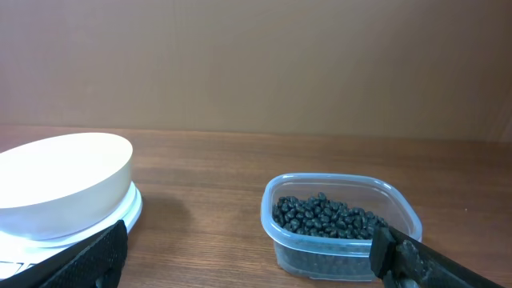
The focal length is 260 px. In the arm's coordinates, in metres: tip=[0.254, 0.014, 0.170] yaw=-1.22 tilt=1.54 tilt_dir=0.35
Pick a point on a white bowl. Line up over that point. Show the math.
White bowl: at (66, 172)
Spot straight below the gripper: below the image
Error right in the image ≈ -0.265 m
Error up in the image ≈ 0.238 m
Image right, in the arm's axes = (cos(yaw), sin(yaw)) = (cos(-1.22), sin(-1.22)) = (0.344, -0.939)
Image up, in the arm's axes = (-sin(yaw), cos(yaw)) = (0.939, 0.344)
Move = error right × image right + error up × image up = -0.265 × (0.344, -0.939) + 0.238 × (0.939, 0.344) = (0.132, 0.331) m
Target = tip + move = (0.254, 0.014) + (0.132, 0.331) = (0.386, 0.345) m
Distance to move = √(0.132² + 0.331²) = 0.356 m
Lined up before the move (within 0.02 m)? 0.356 ≥ 0.02, so no
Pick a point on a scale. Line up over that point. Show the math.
Scale: at (24, 252)
Spot straight below the gripper: below the image
Error right in the image ≈ -0.251 m
Error up in the image ≈ 0.129 m
Image right, in the arm's axes = (cos(yaw), sin(yaw)) = (cos(-1.22), sin(-1.22)) = (0.344, -0.939)
Image up, in the arm's axes = (-sin(yaw), cos(yaw)) = (0.939, 0.344)
Move = error right × image right + error up × image up = -0.251 × (0.344, -0.939) + 0.129 × (0.939, 0.344) = (0.035, 0.280) m
Target = tip + move = (0.254, 0.014) + (0.035, 0.280) = (0.289, 0.294) m
Distance to move = √(0.035² + 0.280²) = 0.282 m
Lined up before the move (within 0.02 m)? 0.282 ≥ 0.02, so no
